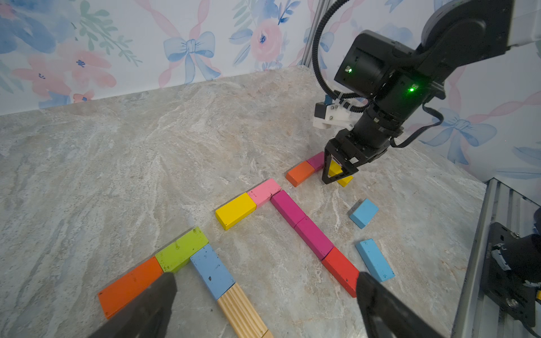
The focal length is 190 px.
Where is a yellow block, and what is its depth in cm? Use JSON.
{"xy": [241, 207], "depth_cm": 30.6}
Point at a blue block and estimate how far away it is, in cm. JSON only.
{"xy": [378, 266], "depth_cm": 29.1}
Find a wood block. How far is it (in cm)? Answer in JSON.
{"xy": [246, 323], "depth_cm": 21.5}
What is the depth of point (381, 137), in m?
0.301
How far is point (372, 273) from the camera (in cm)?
29.4
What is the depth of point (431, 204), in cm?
42.1
